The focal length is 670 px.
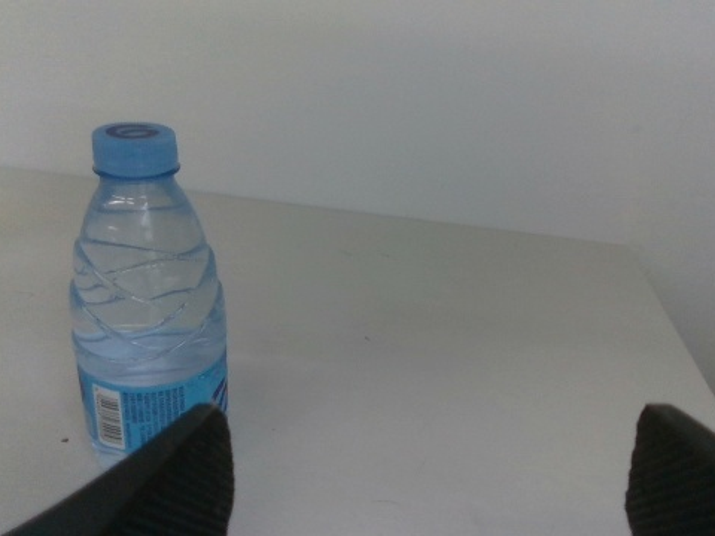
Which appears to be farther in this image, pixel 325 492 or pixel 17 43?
pixel 17 43

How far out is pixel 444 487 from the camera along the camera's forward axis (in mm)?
342

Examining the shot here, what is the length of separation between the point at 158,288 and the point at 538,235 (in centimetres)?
43.8

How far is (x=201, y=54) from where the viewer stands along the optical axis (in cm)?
60.8

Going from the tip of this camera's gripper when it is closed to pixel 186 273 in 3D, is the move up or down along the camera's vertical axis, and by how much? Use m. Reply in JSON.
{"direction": "up", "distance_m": 0.029}

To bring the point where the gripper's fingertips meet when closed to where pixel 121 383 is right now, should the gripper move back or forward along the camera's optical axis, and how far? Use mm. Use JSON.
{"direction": "forward", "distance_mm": 179}

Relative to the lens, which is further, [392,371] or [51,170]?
[51,170]

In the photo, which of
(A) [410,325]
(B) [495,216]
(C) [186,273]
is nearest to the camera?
(C) [186,273]

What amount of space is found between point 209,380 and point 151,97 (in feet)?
1.315

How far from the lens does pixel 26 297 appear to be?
0.457 m

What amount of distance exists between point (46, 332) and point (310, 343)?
159 mm

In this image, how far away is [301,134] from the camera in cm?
63.0

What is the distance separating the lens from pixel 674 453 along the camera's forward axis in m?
0.099

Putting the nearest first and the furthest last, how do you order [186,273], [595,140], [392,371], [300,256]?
[186,273]
[392,371]
[300,256]
[595,140]

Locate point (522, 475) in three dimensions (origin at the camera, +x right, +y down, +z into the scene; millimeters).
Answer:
(87, 110, 354)

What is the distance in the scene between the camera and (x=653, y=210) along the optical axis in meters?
0.619

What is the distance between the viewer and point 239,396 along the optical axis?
1.282 ft

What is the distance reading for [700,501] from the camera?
92mm

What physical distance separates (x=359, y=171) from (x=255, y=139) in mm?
101

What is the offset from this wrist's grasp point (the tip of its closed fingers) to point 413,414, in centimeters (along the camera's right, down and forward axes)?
(1.8, 5.4, 27.2)

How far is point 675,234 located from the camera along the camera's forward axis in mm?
627

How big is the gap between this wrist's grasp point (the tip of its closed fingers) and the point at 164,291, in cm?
19.2

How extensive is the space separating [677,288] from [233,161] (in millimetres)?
451

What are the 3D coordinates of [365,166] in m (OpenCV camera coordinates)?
(0.008, -0.096, 0.636)

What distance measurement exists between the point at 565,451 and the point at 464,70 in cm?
34.7

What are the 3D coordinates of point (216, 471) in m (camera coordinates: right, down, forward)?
(-0.022, 0.032, 0.109)
